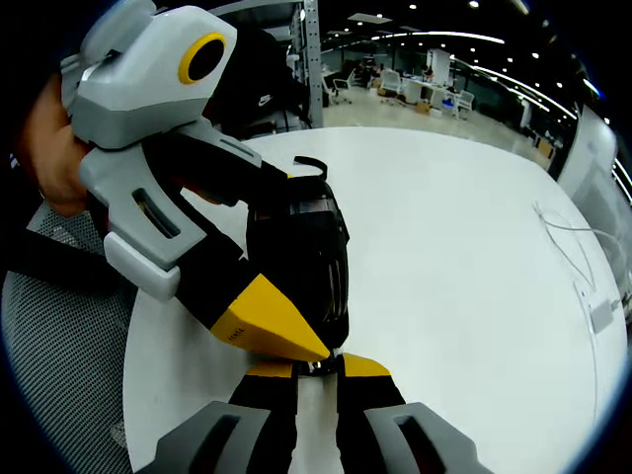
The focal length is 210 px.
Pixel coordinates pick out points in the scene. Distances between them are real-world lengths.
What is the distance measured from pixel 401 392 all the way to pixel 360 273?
0.093 m

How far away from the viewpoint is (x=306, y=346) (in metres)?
0.077

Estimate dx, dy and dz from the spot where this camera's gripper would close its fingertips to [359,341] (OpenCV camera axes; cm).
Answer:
(2.3, -0.2, 0.2)

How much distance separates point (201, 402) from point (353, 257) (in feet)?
0.534

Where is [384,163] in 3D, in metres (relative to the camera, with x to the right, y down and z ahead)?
(0.092, -0.122, 0.264)

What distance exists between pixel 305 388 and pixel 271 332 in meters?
0.073

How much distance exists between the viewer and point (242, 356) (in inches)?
4.94

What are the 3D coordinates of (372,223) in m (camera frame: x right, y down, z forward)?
(0.050, -0.025, 0.187)

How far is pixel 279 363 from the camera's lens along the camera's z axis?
8.9 cm

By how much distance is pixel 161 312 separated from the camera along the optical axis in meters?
0.144

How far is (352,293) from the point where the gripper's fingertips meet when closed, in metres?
0.043

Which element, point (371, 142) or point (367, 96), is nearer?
point (371, 142)

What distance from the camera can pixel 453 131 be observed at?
2.201m

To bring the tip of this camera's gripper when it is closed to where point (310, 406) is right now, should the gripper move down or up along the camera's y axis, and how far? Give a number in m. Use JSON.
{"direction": "down", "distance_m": 0.035}

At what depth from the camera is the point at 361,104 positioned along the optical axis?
109.91 inches

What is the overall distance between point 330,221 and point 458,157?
0.360m

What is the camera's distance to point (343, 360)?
0.301ft

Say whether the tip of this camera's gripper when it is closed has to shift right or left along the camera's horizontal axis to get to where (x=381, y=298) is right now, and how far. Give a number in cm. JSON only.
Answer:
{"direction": "right", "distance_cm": 4.2}

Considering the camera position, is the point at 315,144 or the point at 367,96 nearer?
the point at 315,144

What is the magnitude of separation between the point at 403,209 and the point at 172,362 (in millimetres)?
251

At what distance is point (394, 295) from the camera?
5.69 inches

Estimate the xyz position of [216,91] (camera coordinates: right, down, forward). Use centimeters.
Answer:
(-48.1, -75.3, 68.4)

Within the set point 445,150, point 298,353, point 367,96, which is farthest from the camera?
point 367,96

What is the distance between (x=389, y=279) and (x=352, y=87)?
17.314ft

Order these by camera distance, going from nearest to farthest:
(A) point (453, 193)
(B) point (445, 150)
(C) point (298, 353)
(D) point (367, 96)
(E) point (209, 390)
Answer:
1. (C) point (298, 353)
2. (E) point (209, 390)
3. (A) point (453, 193)
4. (B) point (445, 150)
5. (D) point (367, 96)

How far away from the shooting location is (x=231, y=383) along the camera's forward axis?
0.113 meters
